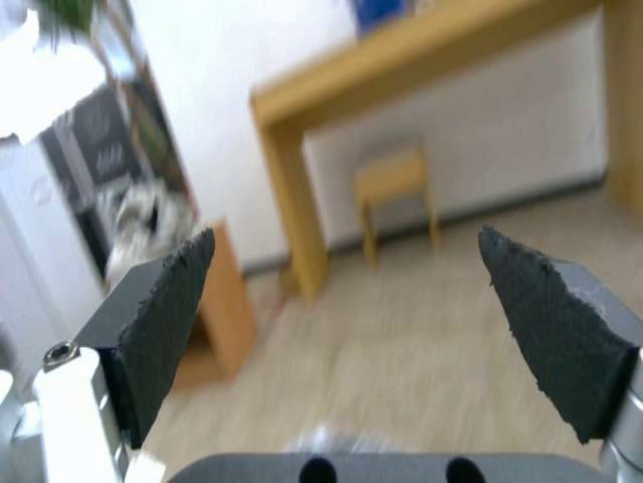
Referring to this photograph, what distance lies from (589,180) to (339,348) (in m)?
1.254

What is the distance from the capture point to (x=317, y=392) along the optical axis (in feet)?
3.404

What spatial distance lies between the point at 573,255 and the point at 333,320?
2.813ft

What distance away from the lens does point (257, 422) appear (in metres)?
1.036

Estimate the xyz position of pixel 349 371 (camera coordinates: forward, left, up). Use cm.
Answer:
(105.8, -8.5, -31.0)

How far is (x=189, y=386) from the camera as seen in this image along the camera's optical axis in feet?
4.371

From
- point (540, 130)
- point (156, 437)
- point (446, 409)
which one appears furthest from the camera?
point (540, 130)

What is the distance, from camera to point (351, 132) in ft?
5.796

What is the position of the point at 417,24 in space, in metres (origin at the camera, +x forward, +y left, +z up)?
(1.180, -0.342, 0.595)

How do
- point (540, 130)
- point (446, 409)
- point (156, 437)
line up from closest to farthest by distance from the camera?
1. point (446, 409)
2. point (156, 437)
3. point (540, 130)

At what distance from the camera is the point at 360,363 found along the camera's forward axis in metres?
1.072

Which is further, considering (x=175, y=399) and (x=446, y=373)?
(x=175, y=399)

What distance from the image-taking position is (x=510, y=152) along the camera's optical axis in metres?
1.554

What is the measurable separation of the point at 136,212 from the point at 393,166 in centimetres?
105.1

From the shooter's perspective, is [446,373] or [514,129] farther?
[514,129]

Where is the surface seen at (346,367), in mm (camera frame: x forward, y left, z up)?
(1080, -77, -308)

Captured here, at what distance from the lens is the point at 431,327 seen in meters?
1.076

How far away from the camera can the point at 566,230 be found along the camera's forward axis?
1212 mm

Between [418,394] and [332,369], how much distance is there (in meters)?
0.314

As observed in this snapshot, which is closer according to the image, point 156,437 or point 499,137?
point 156,437

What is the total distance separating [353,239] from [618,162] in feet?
3.900

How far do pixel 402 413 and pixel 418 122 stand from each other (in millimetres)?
1162

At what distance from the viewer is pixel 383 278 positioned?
1.443m
